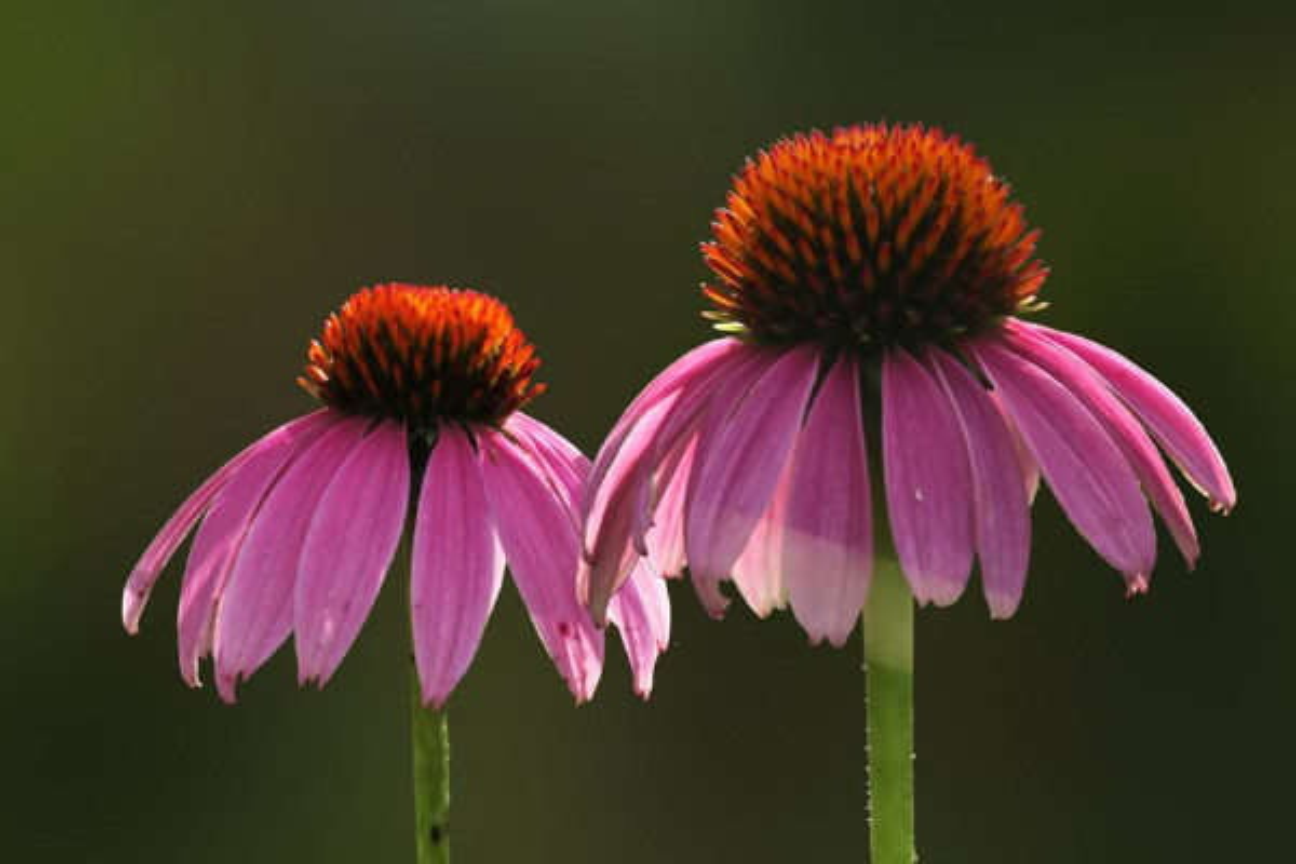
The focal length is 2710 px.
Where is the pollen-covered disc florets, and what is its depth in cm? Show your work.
Pixel: (867, 243)
Opposite edges: (703, 247), (1035, 238)
Size in the image = √((1035 - 703)² + (247 - 238)²) = 332 px
Actual size ≈ 3.6 cm
Distance = focal length · actual size / size in the image = 2710 · 3.6 / 332 = 29.4 cm
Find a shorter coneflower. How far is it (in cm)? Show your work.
Pixel: (366, 493)
Opposite edges: (124, 597), (573, 450)
Size in the image = √((573 - 124)² + (597 - 450)²) = 472 px
Actual size ≈ 5.3 cm
Distance = focal length · actual size / size in the image = 2710 · 5.3 / 472 = 30.4 cm
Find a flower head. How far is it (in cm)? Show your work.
Pixel: (886, 379)
Opposite edges: (614, 430), (1152, 379)
Size in the image = √((1152 - 614)² + (430 - 379)²) = 540 px
Actual size ≈ 5.6 cm
Distance = focal length · actual size / size in the image = 2710 · 5.6 / 540 = 28.1 cm
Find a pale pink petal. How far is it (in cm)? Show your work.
Pixel: (830, 513)
Opposite edges: (824, 638), (841, 357)
Size in the image = √((841 - 824)² + (638 - 357)²) = 282 px
Actual size ≈ 2.8 cm
Distance = focal length · actual size / size in the image = 2710 · 2.8 / 282 = 26.9 cm
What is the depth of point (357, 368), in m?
0.324
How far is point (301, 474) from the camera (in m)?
0.307
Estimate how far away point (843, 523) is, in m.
0.268
